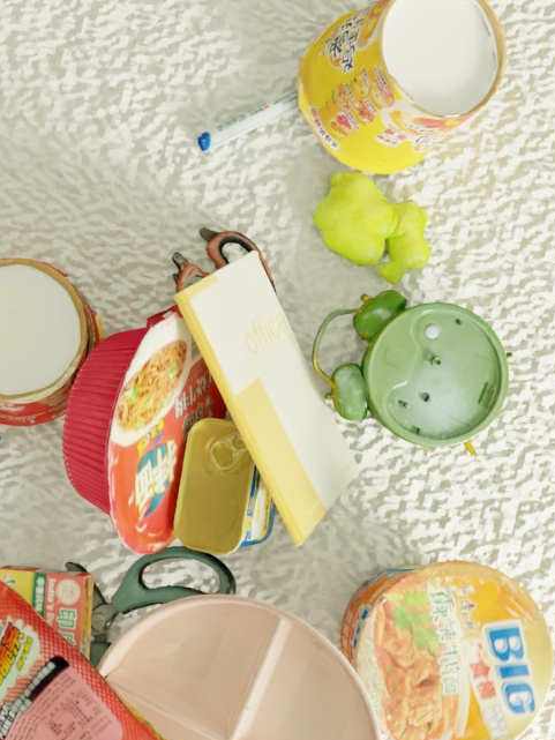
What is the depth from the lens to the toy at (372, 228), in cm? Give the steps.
Edges: (320, 200), (429, 259)
True span parallel to the image plane ≈ 10.3 cm
Span in pixels = √((429 − 320)² + (259 − 200)²) = 124 px
Focal length ≈ 1060 px
Depth = focal length × true span ÷ span in pixels = 1060 × 10.3 ÷ 124 = 88.0 cm
